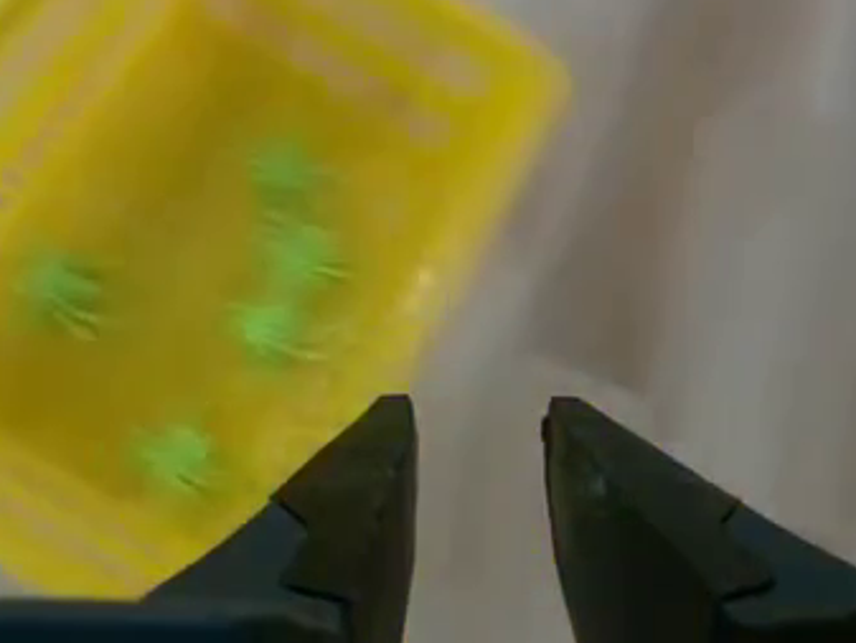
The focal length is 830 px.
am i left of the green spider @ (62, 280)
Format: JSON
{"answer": false}

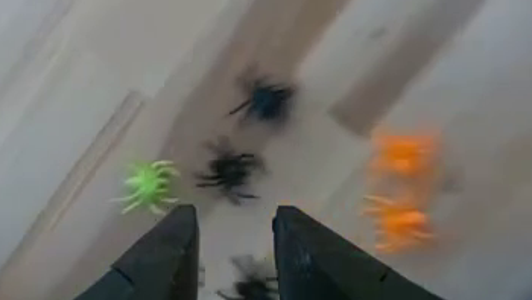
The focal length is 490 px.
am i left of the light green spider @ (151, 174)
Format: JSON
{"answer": false}

